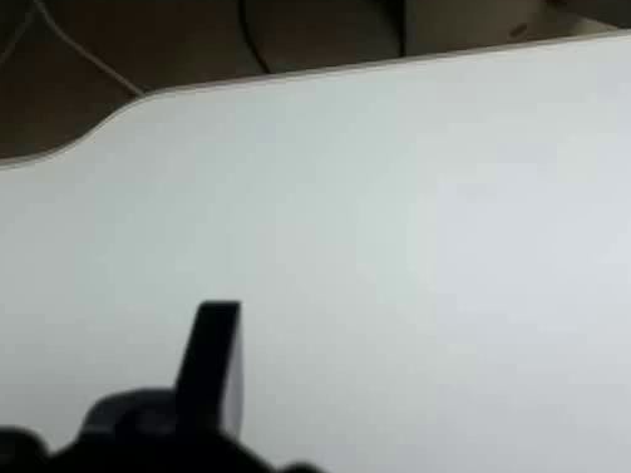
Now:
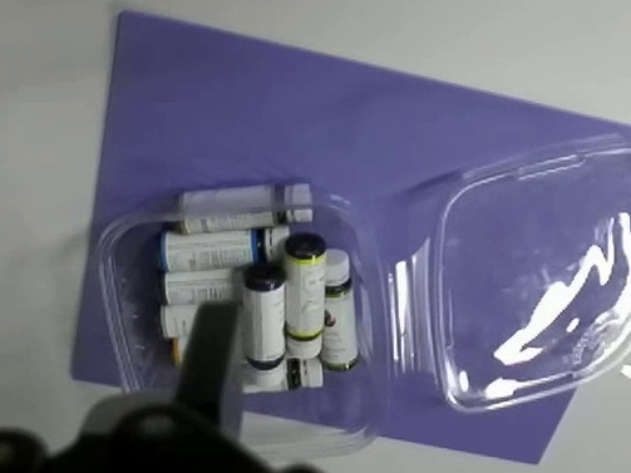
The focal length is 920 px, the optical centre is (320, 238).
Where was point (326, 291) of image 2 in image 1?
out of view
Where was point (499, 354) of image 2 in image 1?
out of view
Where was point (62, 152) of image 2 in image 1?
out of view
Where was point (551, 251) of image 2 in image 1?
out of view
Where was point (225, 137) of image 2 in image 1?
out of view
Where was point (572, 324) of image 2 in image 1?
out of view
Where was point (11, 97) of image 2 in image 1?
out of view
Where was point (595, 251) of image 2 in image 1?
out of view
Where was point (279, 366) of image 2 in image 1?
out of view
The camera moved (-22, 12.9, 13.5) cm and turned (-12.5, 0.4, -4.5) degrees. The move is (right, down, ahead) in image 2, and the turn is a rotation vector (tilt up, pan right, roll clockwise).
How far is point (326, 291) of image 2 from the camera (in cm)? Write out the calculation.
In image 1: out of view, so can't triangulate
Depth by eye ≈ 54.1 cm
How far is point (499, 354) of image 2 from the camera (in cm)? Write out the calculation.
In image 1: out of view, so can't triangulate
Depth by eye ≈ 59.8 cm
